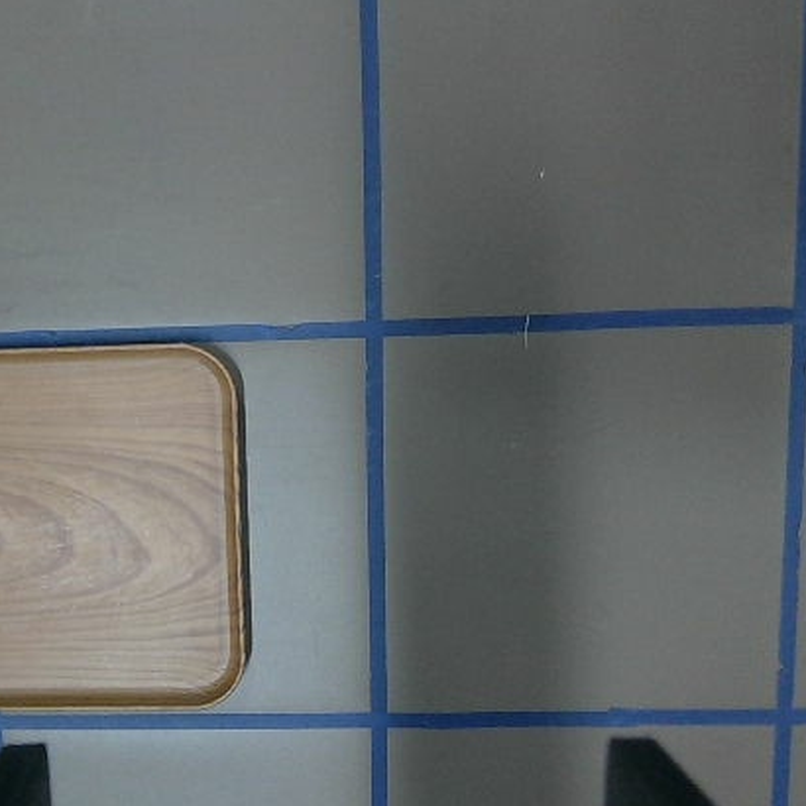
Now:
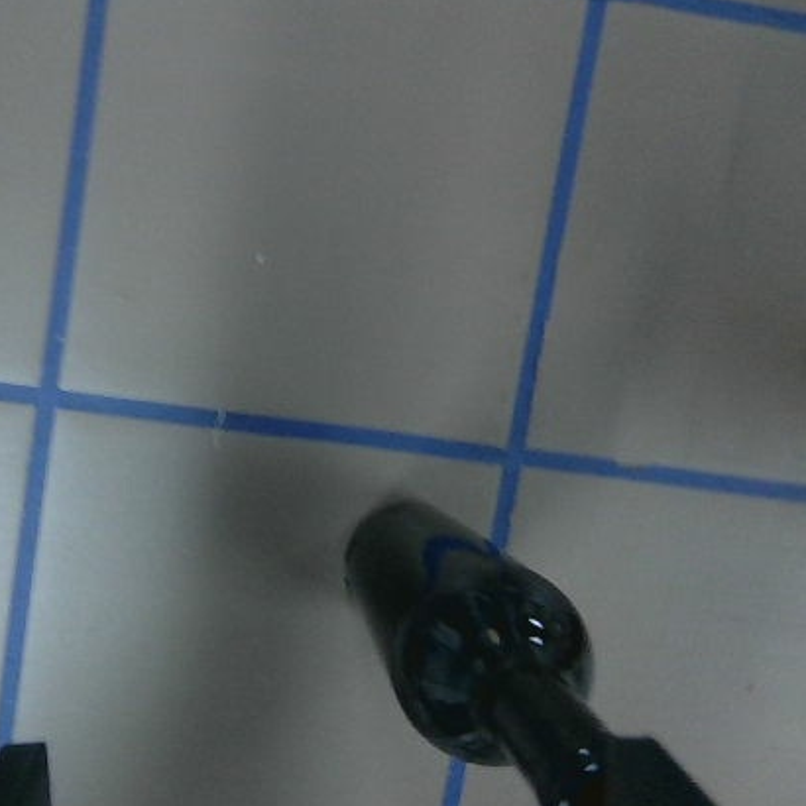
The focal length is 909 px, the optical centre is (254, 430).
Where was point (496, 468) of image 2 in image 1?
[786, 328]
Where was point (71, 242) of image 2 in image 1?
[377, 193]
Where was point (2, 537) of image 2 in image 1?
[353, 455]
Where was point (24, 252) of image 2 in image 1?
[339, 209]
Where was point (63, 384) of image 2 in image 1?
[386, 315]
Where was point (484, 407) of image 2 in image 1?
[767, 272]
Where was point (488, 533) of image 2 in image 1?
[786, 388]
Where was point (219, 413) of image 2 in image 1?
[524, 318]
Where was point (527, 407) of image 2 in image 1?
out of view
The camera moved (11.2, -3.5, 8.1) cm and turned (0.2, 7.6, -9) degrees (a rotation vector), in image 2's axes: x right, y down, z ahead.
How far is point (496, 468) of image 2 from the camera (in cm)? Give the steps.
In image 1: (786, 328)
Lens distortion: small
Corrected for the turn = (786, 328) rotated by (-0.2, -7.6, 9) degrees = (644, 408)
Shift in x = 644 - 496 = 148 px
Pixels from centre = 644 - 254 = 390 px
Depth = (focal length · move right - pixels from centre · move ahead) / shift = (909 · 11.2 - 390 · 8.1) / 148 = (10180.8 - 3159) / 148 = 7021.8 / 148 = 47.4 cm
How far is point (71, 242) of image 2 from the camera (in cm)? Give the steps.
In image 1: (377, 193)
Lens distortion: small
Corrected for the turn = (377, 193) rotated by (-0.2, -7.6, 9) degrees = (291, 212)
Shift in x = 291 - 71 = 220 px
Pixels from centre = 291 - 254 = 37 px
Depth = (focal length · move right - pixels from centre · move ahead) / shift = (909 · 11.2 - 37 · 8.1) / 220 = (10180.8 - 299.7) / 220 = 9881.1 / 220 = 44.9 cm
